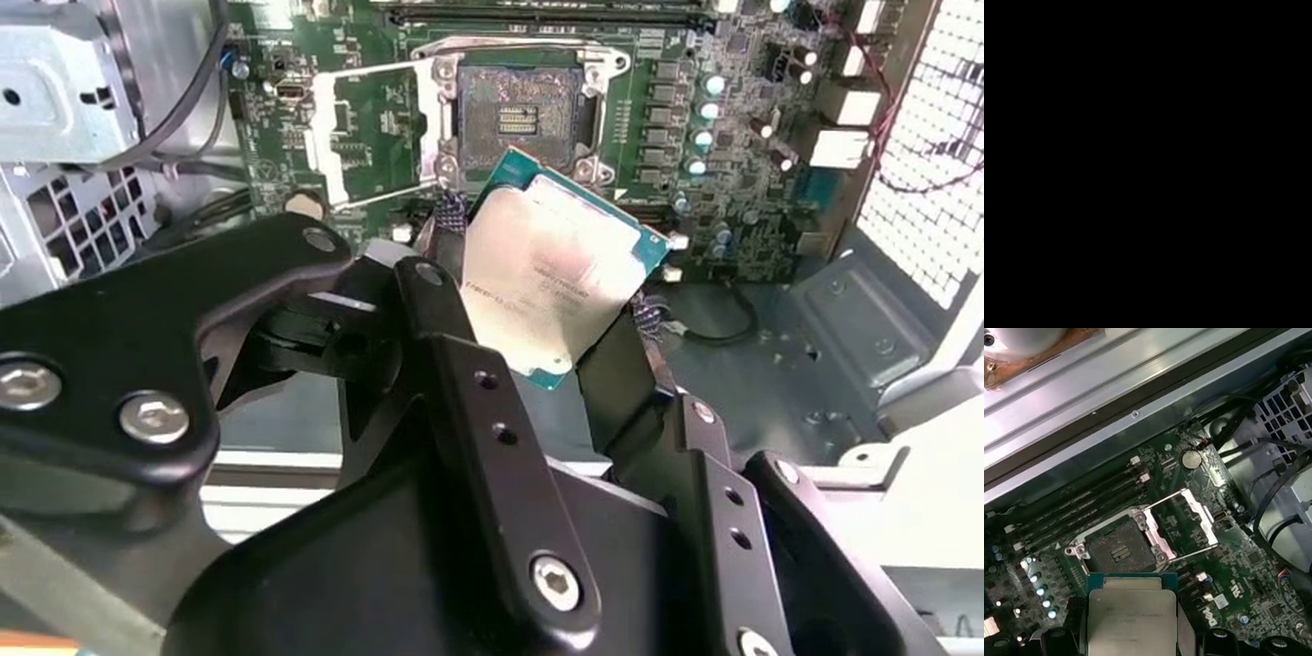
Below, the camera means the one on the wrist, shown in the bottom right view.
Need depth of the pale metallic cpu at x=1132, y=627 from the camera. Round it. 0.15 meters
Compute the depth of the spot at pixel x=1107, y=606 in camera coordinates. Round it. 0.15 meters
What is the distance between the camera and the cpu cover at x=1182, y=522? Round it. 0.34 meters
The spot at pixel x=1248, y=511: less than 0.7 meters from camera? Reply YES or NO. YES
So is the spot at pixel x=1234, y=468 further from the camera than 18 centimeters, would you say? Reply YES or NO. YES
